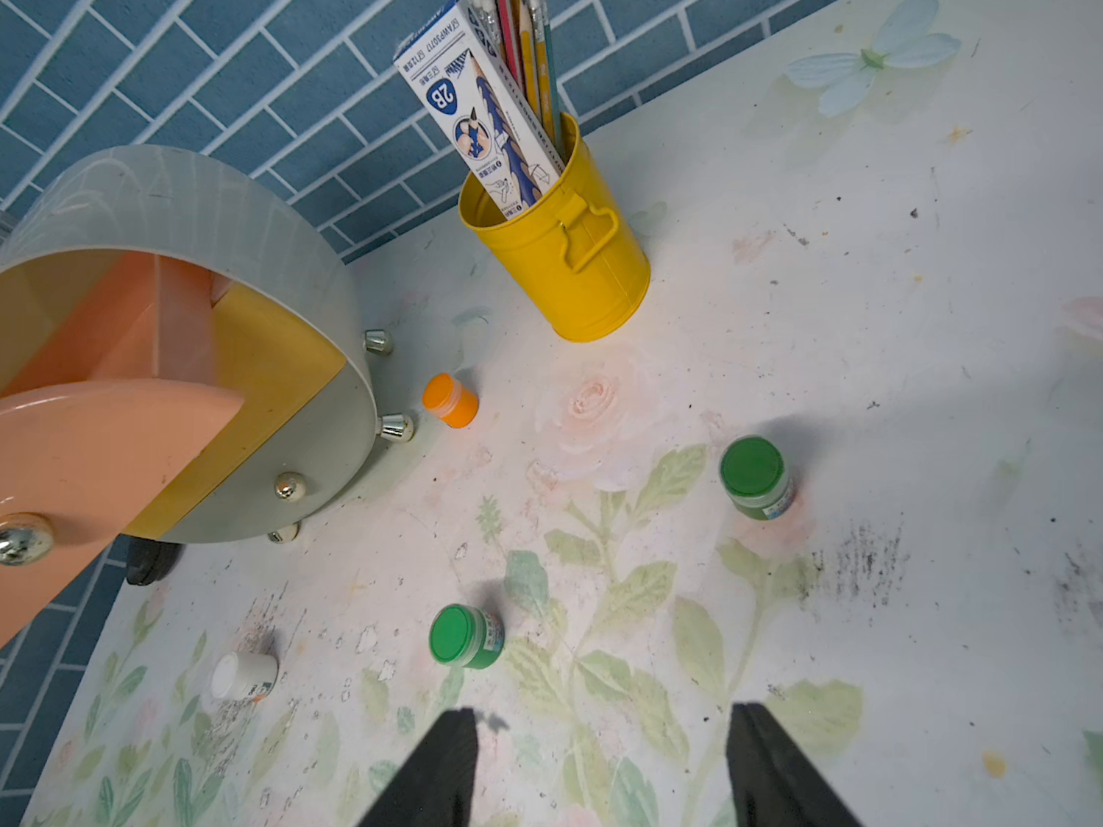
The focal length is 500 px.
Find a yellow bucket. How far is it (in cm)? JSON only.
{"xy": [569, 250], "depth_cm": 32.5}
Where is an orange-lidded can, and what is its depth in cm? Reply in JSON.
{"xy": [451, 400], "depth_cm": 40.6}
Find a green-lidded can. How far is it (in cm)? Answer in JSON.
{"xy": [466, 633], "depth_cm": 30.0}
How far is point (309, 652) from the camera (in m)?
0.41
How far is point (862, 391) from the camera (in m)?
0.28
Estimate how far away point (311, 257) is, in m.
0.41
